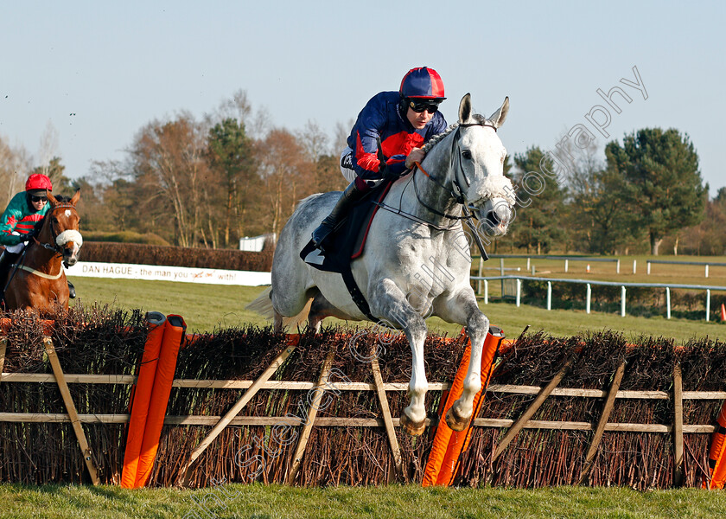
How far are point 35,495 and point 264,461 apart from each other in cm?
177

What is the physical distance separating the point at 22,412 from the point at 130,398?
697mm

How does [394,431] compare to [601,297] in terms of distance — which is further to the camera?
[601,297]

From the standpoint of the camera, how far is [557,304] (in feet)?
141

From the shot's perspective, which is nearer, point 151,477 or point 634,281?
point 151,477

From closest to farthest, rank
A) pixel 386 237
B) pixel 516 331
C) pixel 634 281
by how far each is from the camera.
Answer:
1. pixel 386 237
2. pixel 516 331
3. pixel 634 281

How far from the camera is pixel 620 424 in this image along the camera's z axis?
10648mm

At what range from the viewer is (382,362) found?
391 inches

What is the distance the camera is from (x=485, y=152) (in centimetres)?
771

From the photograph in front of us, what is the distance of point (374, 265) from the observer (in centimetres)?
891

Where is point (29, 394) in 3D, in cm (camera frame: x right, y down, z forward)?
(-209, 85, 888)

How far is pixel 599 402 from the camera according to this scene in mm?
10641

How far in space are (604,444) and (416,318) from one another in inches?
125

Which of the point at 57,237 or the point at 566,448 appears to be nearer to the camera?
the point at 566,448

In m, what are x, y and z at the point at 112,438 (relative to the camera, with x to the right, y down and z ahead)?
(-1.63, 1.17, 9.23)

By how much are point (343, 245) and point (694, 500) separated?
316cm

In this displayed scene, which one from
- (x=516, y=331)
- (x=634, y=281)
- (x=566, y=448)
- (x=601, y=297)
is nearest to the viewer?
(x=566, y=448)

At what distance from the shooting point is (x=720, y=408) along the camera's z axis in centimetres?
1113

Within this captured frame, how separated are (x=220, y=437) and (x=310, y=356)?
2.68ft

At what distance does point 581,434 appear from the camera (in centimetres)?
1062

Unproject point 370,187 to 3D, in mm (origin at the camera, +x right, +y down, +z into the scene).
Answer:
(50, -494, 9703)

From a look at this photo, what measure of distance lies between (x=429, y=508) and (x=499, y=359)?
5.76 ft

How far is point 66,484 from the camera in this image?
903cm
